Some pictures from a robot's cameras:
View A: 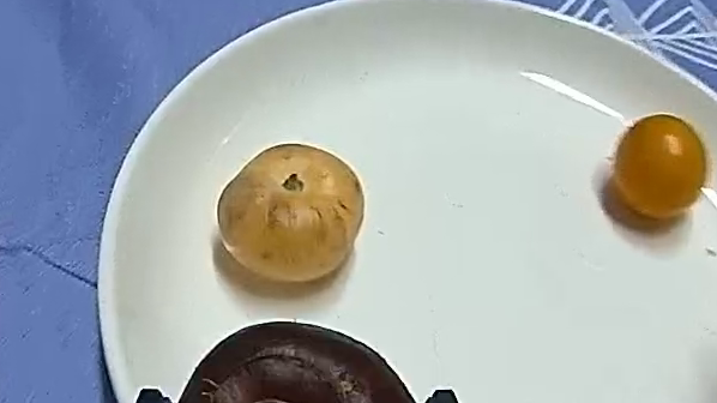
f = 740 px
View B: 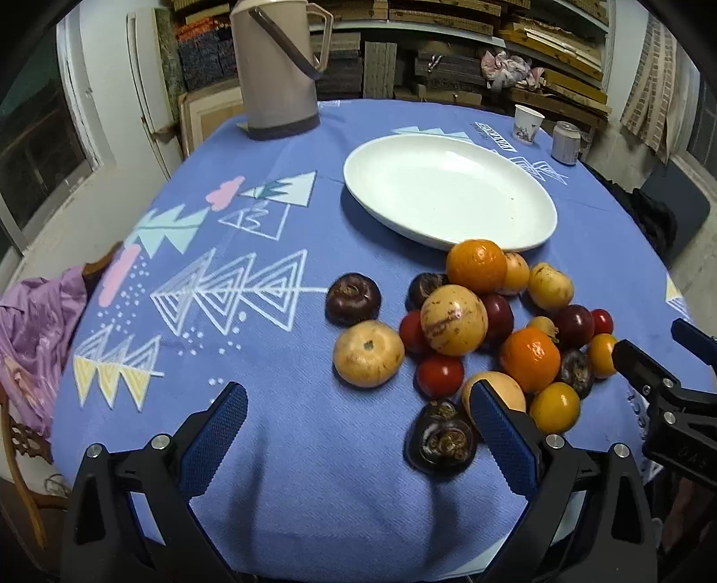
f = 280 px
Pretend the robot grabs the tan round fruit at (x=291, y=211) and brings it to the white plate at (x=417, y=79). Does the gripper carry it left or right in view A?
right
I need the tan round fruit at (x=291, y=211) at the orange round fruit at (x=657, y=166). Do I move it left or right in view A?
right
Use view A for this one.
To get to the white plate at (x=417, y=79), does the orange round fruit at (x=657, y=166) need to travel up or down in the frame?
up
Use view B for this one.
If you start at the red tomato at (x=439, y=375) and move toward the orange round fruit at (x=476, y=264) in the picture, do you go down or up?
up
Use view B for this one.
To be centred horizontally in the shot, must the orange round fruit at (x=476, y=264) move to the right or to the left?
left
